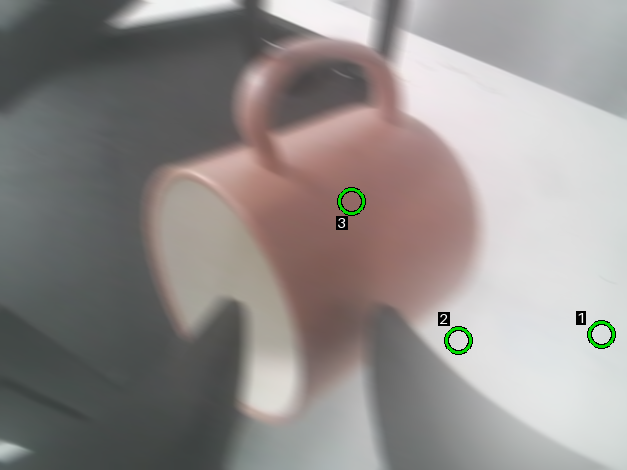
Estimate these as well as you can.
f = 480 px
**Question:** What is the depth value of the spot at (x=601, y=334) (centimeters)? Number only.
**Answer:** 38.0

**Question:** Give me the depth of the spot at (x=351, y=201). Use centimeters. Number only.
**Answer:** 13.2

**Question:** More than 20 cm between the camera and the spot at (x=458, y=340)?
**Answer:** Yep.

